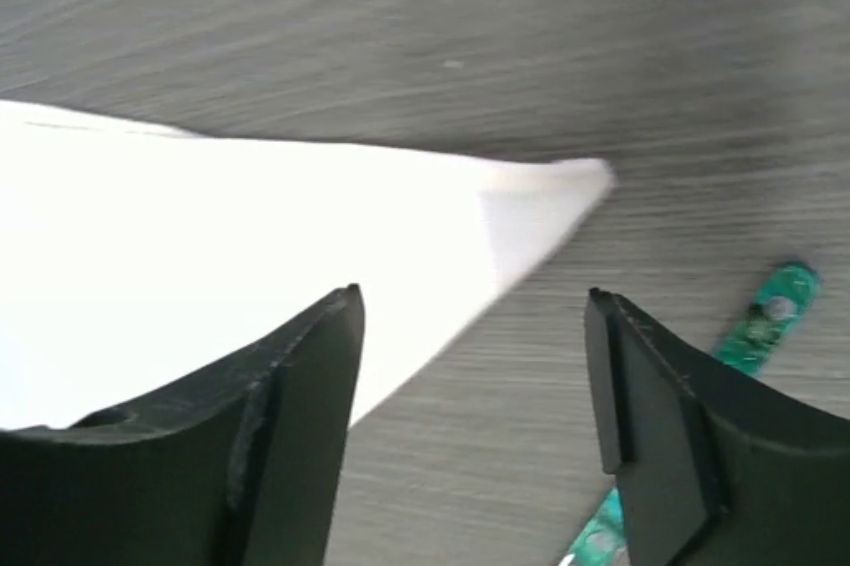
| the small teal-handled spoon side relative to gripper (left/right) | right |
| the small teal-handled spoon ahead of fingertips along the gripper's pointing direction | 1.3 centimetres |
